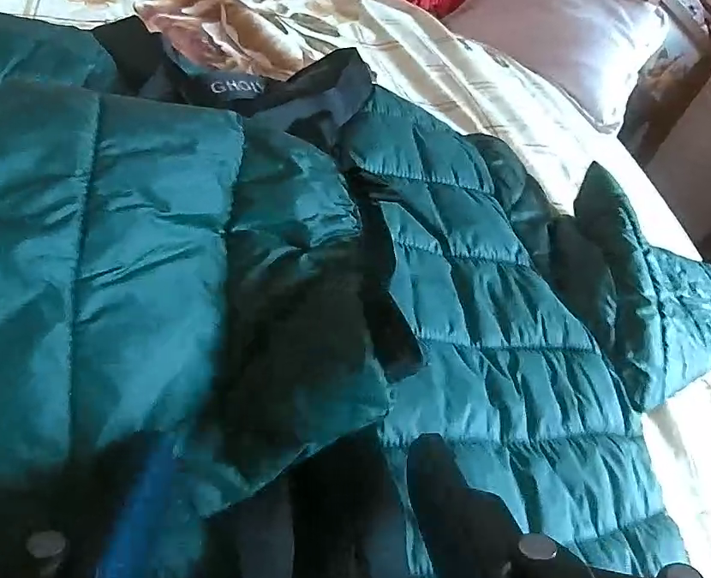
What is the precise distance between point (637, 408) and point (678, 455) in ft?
0.315

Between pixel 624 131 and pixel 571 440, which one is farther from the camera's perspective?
pixel 624 131

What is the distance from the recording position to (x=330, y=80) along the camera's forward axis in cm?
28.9

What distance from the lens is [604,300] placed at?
28.7 centimetres

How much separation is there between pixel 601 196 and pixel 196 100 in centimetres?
26.8

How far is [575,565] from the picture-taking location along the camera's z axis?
0.070 meters

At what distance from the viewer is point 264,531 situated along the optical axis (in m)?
0.132

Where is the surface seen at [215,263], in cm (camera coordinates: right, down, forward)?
(-3.8, -0.7, 13.8)

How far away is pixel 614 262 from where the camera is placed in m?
0.299

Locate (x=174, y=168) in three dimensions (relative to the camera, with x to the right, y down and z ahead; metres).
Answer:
(-0.051, -0.035, 0.141)

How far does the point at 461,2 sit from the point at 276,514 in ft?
3.420

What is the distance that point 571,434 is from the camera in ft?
0.786

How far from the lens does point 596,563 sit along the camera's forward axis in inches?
7.62

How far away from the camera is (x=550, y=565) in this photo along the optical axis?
0.070 metres

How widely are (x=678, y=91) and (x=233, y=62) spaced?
1228mm

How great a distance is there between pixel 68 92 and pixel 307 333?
0.107m

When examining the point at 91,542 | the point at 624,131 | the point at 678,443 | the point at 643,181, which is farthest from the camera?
the point at 624,131

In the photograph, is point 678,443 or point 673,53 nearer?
point 678,443

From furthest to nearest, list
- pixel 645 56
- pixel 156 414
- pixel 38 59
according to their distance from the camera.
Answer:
pixel 645 56 > pixel 38 59 > pixel 156 414

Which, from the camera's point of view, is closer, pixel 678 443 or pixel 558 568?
pixel 558 568

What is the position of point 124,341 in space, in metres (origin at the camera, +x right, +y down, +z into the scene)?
(-0.054, 0.012, 0.115)

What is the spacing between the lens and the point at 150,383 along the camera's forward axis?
11.5 cm

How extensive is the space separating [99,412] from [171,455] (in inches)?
0.76
